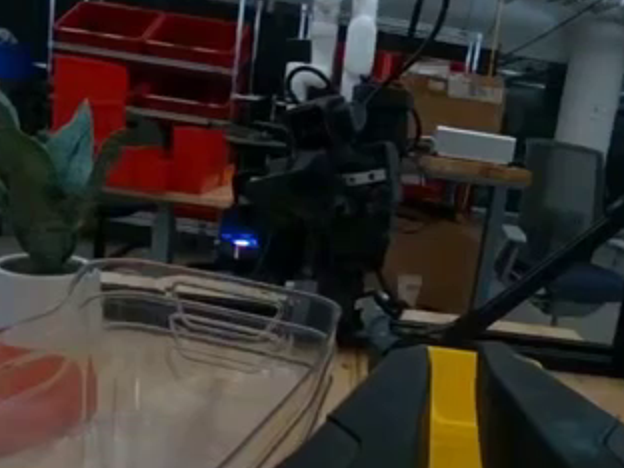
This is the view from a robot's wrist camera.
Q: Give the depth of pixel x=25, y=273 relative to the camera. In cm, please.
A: 71.0
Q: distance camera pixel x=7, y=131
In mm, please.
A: 616
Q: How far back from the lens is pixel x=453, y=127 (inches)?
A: 107.9
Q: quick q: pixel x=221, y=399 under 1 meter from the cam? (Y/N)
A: Y.
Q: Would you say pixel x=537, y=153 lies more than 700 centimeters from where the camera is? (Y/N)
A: N.
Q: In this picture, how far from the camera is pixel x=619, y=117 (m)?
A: 4.953
